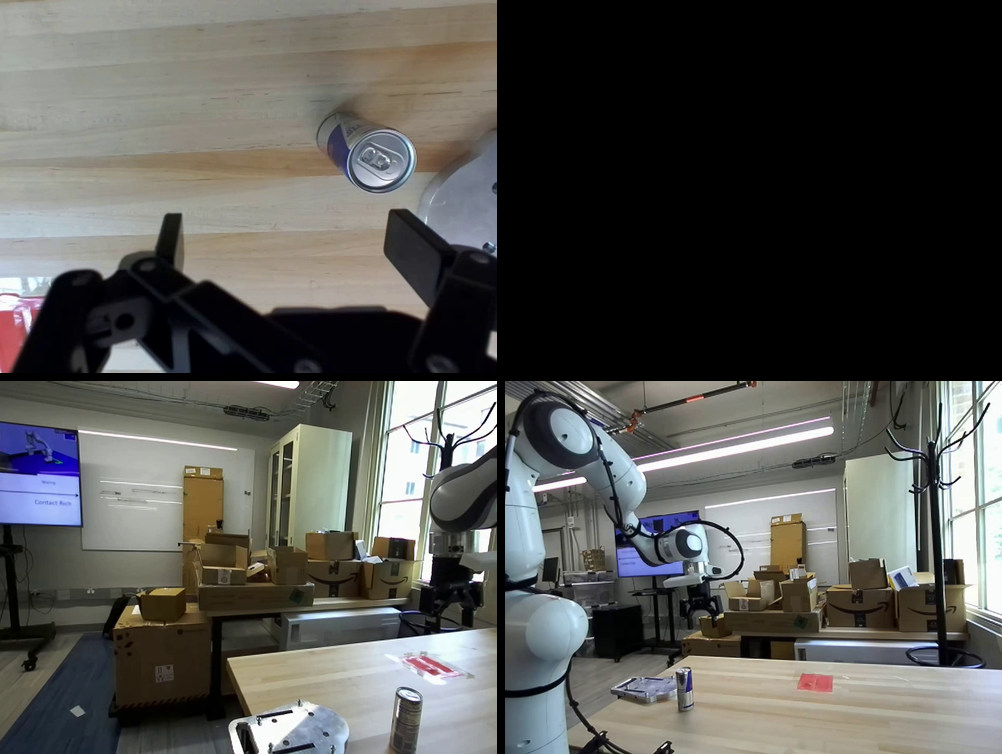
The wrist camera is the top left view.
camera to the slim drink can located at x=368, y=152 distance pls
about 11.4 inches

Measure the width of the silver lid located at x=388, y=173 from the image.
about 1.9 inches

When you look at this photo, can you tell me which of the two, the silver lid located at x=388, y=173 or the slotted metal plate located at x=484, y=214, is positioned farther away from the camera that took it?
the slotted metal plate

